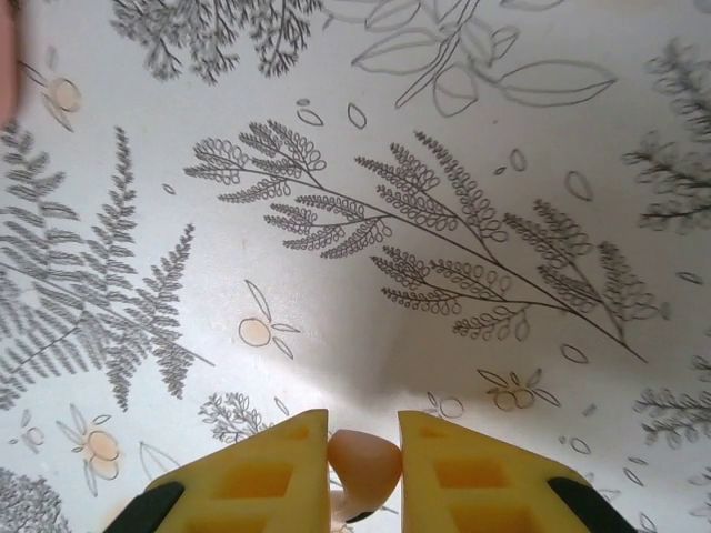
Seen from the camera, the spot at pixel <453, 44> lies at a depth of 85 mm.
Seen from the camera, the spot at pixel <661, 204> lies at a depth of 85 mm.
Seen from the camera, the spot at pixel <531, 219> lies at a depth of 91 mm.
Seen from the camera, the spot at pixel <243, 329> lies at a depth of 111 mm.
